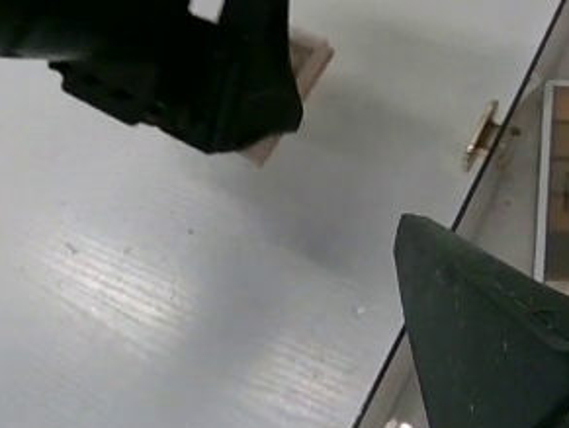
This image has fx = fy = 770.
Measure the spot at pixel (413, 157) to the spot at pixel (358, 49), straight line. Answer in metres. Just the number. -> 0.078
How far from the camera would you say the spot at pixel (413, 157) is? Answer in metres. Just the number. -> 0.447
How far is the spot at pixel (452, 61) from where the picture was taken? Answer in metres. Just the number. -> 0.460
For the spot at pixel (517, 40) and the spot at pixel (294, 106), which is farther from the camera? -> spot at pixel (517, 40)
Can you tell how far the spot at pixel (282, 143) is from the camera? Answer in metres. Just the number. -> 0.464
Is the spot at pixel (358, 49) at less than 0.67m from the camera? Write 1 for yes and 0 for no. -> 1
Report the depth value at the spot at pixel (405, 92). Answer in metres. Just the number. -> 0.460
